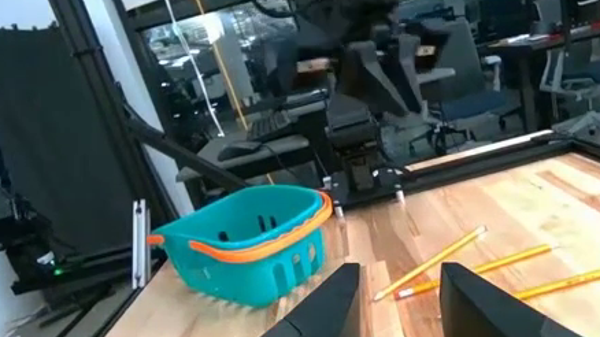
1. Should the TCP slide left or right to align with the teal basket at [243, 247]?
It's left for the teal basket at [243, 247].
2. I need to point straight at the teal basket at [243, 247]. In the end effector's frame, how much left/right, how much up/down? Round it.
Go 5 inches to the left and 6 inches down.
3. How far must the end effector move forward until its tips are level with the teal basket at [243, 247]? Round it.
13 inches from the fingertips.
